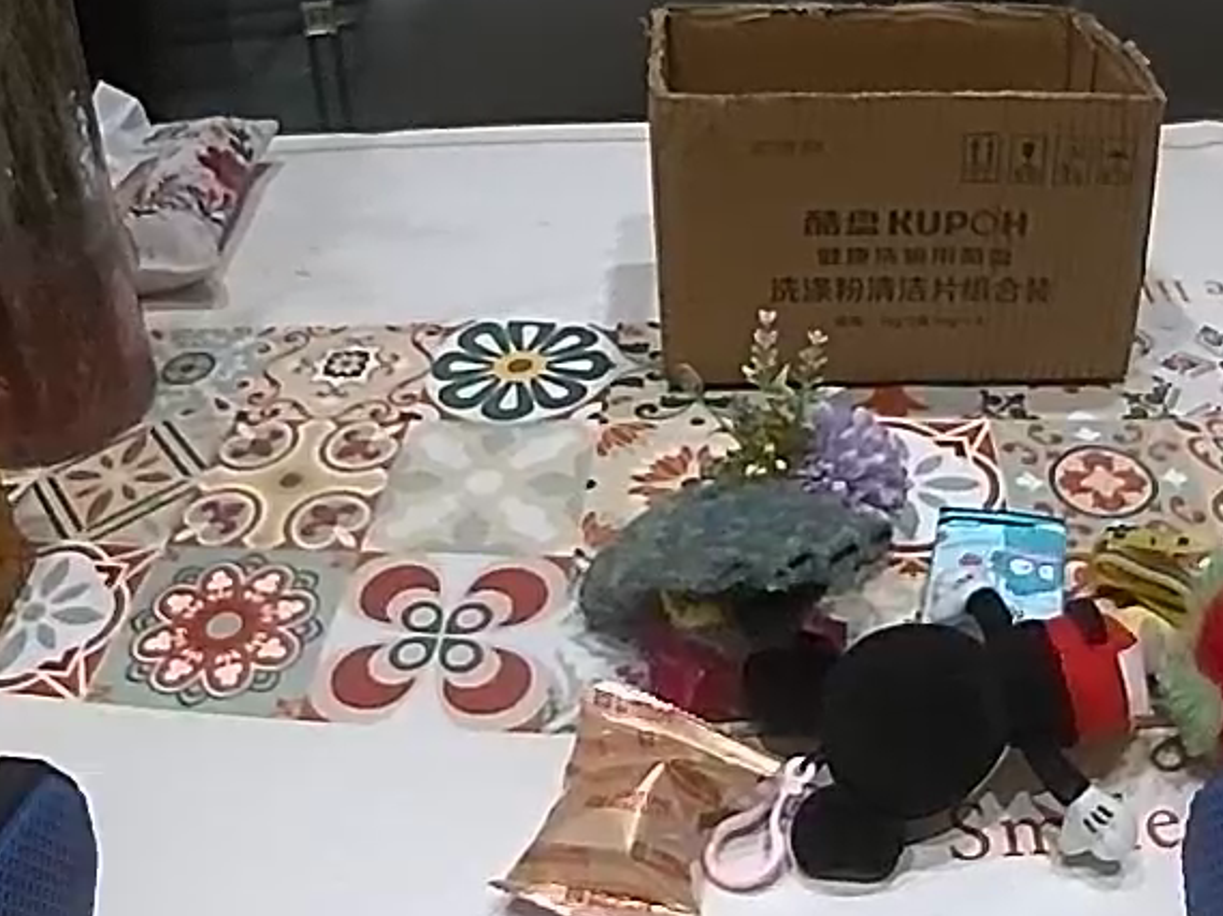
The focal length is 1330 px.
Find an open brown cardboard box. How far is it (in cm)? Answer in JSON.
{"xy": [903, 226], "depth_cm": 58.8}
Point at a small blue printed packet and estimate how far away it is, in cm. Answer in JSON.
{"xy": [1000, 560], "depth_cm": 48.5}
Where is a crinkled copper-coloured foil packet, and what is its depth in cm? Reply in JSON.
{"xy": [635, 828], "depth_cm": 38.3}
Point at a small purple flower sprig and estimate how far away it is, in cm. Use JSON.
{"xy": [839, 452], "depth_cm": 51.1}
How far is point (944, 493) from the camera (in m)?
0.567
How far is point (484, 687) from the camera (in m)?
0.484
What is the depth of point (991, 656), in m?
0.417
